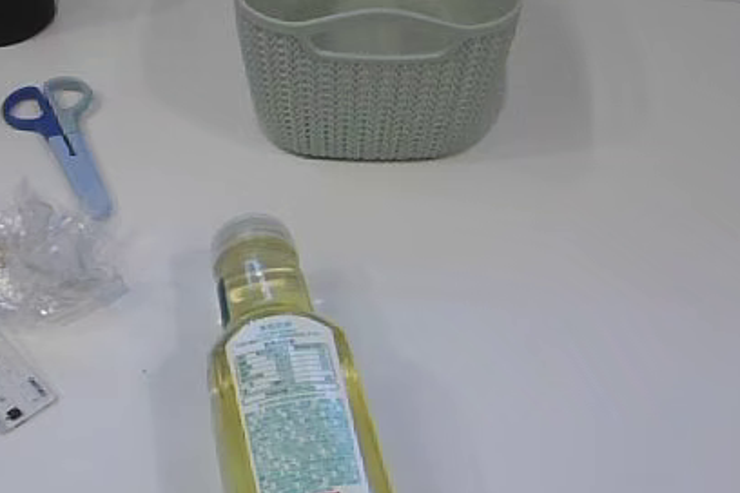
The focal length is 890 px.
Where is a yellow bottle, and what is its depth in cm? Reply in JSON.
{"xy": [298, 455], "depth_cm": 31.4}
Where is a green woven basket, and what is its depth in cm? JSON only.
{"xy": [379, 57], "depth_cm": 44.3}
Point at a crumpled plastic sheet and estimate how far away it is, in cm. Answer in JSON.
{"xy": [37, 256], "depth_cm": 44.9}
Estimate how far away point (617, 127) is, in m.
0.53
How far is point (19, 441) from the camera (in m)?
0.39
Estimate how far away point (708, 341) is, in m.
0.43
